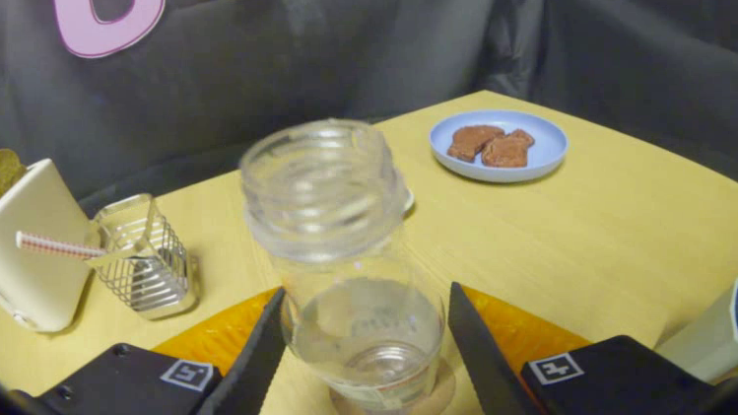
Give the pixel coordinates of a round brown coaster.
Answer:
[428,408]

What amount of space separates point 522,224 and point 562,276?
0.079 m

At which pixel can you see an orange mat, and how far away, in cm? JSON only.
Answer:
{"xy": [219, 337], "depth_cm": 10.2}

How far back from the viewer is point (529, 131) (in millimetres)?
445

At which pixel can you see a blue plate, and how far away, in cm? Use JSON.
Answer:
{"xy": [540, 164], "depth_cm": 36.9}

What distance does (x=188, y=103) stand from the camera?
0.482m

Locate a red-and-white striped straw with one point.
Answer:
(57, 244)

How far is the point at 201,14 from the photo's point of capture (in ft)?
1.307

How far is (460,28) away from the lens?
1.991 ft

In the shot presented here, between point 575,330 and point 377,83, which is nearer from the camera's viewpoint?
point 575,330

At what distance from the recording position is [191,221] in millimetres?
344

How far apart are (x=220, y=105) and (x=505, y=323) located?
1.885ft

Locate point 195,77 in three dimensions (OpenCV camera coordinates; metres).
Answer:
(-0.307, -0.248, 0.461)

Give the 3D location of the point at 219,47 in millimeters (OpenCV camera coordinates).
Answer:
(-264, -305, 449)

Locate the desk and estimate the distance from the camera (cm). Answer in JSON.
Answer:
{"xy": [624, 233], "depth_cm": 26.1}

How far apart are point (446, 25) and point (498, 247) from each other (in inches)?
23.44

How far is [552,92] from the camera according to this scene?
0.865 m

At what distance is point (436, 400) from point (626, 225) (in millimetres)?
278

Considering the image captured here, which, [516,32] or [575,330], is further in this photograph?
[516,32]

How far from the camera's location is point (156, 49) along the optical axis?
0.399m

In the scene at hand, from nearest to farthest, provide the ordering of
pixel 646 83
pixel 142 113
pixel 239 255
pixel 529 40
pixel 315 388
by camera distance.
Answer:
pixel 315 388
pixel 239 255
pixel 142 113
pixel 646 83
pixel 529 40

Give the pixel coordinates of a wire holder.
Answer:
(145,263)

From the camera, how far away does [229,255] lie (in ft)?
0.977
